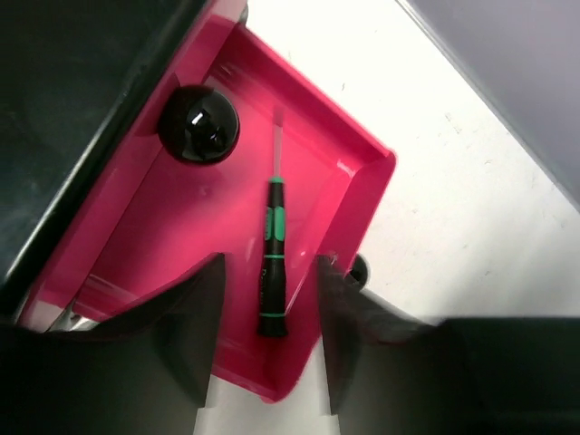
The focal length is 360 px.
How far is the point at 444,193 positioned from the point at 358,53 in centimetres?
16.1

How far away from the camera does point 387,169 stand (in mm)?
231

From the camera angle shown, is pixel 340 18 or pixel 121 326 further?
pixel 340 18

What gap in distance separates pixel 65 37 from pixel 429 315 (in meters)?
0.34

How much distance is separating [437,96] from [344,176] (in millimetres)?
189

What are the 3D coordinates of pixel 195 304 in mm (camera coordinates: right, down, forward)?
(-24, 23, 97)

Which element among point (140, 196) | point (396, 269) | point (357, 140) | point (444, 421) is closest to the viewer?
point (444, 421)

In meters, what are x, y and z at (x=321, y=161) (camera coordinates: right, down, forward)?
(0.027, -0.041, 0.249)

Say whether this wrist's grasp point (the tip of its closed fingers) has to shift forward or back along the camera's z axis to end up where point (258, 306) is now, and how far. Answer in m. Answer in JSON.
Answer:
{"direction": "forward", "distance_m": 0.072}

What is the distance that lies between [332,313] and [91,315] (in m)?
0.13

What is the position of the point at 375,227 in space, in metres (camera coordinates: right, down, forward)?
(0.084, 0.006, 0.325)

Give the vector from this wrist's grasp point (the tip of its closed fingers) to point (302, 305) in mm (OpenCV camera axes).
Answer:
(17, 35, 68)

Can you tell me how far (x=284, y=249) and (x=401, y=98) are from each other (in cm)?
22.4

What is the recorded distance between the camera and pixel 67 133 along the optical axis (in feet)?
0.30

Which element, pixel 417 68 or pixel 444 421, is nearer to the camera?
pixel 444 421

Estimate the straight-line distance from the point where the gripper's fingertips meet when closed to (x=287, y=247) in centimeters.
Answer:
8.4

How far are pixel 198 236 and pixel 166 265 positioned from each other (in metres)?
0.03

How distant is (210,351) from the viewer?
11.6 cm

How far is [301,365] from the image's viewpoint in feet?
0.63

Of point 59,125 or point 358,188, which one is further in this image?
point 358,188

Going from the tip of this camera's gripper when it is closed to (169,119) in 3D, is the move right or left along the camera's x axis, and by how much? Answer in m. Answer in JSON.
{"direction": "left", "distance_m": 0.036}

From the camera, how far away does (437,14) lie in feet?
1.28

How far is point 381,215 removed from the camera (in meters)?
0.33

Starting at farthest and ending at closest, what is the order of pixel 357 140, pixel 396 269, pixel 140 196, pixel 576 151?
pixel 576 151, pixel 396 269, pixel 357 140, pixel 140 196

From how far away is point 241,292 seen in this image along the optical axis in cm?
21.8

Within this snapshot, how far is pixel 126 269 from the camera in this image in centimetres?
19.2

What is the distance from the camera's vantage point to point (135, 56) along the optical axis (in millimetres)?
99
